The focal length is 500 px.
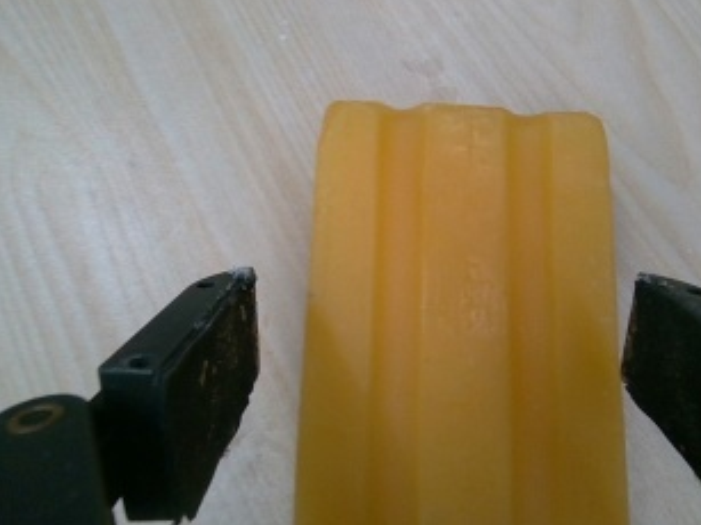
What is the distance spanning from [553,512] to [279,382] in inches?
2.98

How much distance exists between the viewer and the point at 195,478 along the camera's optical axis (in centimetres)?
7.4

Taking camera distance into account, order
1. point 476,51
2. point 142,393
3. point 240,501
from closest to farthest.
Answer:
point 142,393
point 240,501
point 476,51

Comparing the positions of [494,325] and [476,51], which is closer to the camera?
[494,325]

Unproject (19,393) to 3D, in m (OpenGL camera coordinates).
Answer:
(-0.089, -0.036, -0.141)

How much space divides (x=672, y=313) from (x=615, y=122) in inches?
3.69

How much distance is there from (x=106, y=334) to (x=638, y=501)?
155mm

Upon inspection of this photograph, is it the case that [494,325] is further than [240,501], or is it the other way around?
[240,501]

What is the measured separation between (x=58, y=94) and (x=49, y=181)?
0.090 feet

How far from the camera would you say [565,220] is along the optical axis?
115 mm

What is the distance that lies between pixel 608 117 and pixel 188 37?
13.4 centimetres

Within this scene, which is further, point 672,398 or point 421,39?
point 421,39

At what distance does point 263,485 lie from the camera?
13.5 cm

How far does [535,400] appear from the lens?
0.11 m

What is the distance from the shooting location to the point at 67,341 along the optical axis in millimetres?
143

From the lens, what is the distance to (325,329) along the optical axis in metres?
0.11

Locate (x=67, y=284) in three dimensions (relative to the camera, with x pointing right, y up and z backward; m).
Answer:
(-0.079, -0.006, -0.146)

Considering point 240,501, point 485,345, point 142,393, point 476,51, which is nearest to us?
point 142,393

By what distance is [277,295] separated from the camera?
14.4 centimetres

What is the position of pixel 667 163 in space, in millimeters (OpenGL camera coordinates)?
(99, 31, -146)

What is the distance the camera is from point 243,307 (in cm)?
9.0

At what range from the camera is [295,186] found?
0.15 m

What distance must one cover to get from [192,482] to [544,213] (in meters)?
0.09
